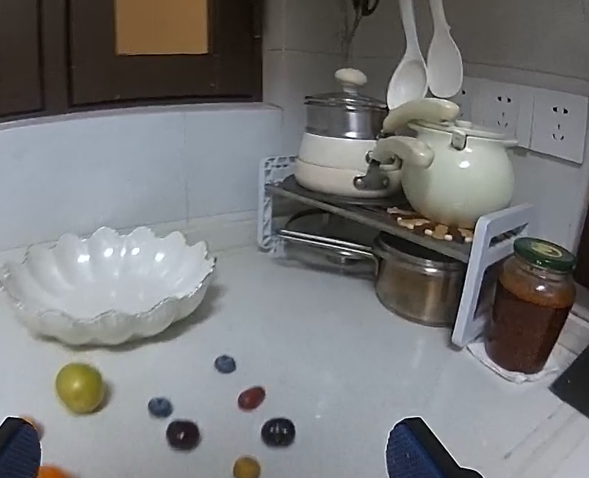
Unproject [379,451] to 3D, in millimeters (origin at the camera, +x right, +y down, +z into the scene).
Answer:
(82, 186, 369)

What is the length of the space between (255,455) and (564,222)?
0.509 m

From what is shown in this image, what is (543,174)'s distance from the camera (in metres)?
0.576

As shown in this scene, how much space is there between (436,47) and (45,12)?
0.591m

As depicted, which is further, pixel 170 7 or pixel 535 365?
pixel 170 7

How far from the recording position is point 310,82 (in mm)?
820

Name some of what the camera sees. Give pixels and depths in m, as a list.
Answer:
- scalloped white bowl (108, 287): 0.618 m
- pot rack (383, 218): 0.603 m
- jar (530, 306): 0.461 m
- green round fruit (78, 387): 0.361 m

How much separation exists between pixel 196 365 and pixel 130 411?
101 millimetres

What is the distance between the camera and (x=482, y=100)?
632mm

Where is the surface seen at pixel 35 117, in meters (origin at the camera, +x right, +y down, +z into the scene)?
(-0.404, -0.209, 0.624)

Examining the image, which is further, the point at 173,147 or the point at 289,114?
the point at 289,114

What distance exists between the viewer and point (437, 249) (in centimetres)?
52.6

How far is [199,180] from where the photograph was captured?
29.81 inches

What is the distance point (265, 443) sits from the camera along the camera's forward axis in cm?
36.7

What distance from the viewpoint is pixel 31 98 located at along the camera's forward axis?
61.2cm

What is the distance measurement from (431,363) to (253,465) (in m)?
0.269

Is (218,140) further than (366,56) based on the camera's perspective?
Yes

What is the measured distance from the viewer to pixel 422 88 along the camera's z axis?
2.013ft
